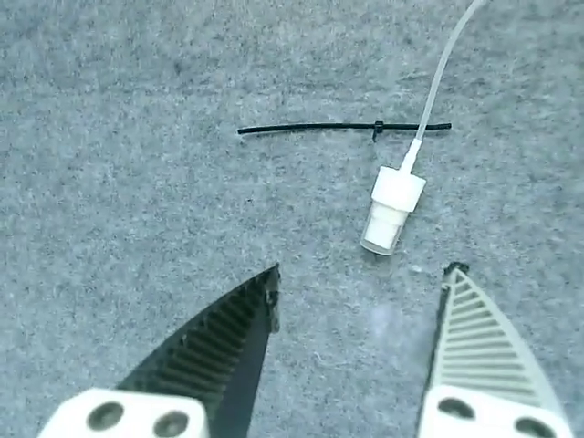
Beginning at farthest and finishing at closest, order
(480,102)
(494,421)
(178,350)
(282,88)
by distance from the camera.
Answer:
(282,88)
(480,102)
(178,350)
(494,421)

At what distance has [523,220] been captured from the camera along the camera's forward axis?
20.1cm

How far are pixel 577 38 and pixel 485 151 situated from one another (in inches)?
2.45

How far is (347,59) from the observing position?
0.702 ft

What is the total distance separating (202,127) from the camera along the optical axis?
0.786 feet

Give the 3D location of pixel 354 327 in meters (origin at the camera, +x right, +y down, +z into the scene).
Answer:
(0.035, 0.060, 0.230)

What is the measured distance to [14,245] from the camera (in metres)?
0.285

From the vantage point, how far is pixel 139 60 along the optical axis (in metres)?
0.245

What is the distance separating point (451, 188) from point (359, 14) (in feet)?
0.328

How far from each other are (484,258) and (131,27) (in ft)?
0.772

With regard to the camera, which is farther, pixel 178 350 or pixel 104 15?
pixel 104 15

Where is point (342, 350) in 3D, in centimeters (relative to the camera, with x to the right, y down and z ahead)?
(2.9, 7.4, 23.3)

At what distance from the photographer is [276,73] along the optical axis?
22.5 centimetres

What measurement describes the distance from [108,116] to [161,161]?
0.149ft

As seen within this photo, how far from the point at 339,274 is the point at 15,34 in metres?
0.257

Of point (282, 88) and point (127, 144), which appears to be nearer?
point (282, 88)

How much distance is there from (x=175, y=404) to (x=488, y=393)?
2.30 inches

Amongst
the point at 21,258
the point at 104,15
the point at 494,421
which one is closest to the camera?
the point at 494,421

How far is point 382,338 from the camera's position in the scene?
22.6 cm

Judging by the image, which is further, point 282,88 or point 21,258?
point 21,258

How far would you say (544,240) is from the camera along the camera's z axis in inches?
7.87

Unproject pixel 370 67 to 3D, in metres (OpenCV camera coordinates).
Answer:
(0.041, -0.078, 0.212)

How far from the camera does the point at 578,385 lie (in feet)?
0.666
